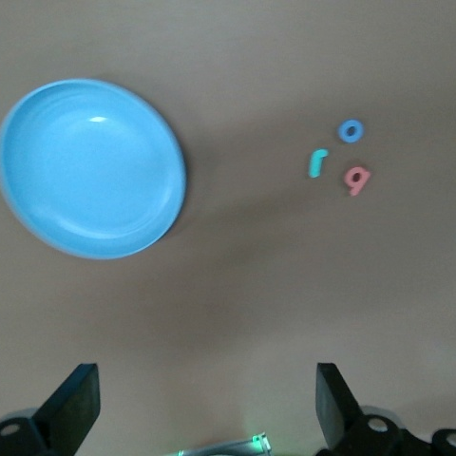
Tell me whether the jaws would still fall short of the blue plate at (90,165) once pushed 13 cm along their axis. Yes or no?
yes
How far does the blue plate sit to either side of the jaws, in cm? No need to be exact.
left by 15 cm
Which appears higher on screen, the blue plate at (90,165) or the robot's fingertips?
the blue plate at (90,165)
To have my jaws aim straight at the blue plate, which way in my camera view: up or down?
up
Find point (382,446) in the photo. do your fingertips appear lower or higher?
higher
